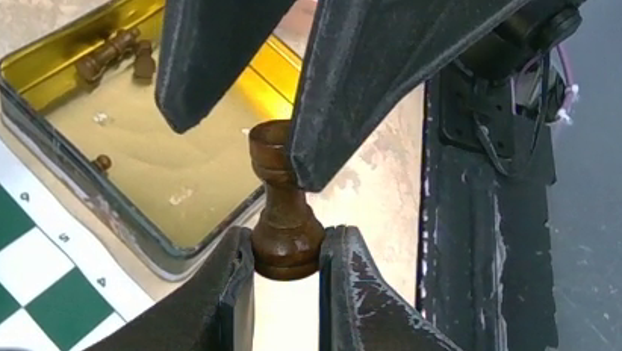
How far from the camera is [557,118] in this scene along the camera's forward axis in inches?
23.45

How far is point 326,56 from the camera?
0.370 feet

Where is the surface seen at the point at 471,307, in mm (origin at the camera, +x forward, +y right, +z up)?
(481, 118, -97)

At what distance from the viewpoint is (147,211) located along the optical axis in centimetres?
43.6

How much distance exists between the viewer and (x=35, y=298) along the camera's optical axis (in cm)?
39.1

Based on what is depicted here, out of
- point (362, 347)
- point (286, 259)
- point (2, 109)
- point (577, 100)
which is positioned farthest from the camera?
point (577, 100)

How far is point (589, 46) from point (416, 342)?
2.200 feet

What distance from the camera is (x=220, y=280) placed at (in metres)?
0.11

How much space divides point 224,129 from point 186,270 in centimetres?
11.8

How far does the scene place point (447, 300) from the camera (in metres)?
0.48

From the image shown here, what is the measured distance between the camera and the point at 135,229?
391 millimetres

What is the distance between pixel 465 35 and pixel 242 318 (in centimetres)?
7.5

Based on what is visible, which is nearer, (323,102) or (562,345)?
(323,102)

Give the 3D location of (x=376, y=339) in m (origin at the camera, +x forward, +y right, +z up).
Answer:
(0.084, 0.008, -0.021)

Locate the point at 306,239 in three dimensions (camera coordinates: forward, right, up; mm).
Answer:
(136, -1, -13)

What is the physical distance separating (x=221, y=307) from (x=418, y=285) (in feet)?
1.31

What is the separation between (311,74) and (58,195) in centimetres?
35.2

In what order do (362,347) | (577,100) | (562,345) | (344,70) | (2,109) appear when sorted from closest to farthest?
(362,347) < (344,70) < (2,109) < (562,345) < (577,100)

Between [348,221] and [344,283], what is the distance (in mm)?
380

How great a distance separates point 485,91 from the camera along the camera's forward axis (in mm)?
574

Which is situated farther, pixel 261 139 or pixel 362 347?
pixel 261 139

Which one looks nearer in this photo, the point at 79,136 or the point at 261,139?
the point at 261,139

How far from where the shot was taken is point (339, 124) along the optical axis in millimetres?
120
